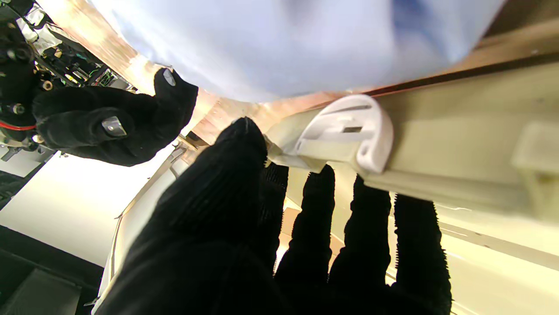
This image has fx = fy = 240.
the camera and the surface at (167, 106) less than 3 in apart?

no

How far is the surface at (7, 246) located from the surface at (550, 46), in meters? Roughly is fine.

4.19 m

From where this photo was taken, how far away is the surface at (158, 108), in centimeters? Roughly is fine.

19 cm

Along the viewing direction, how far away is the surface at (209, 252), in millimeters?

55 mm

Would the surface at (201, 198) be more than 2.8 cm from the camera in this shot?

yes

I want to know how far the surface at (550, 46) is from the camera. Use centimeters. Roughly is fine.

8 cm

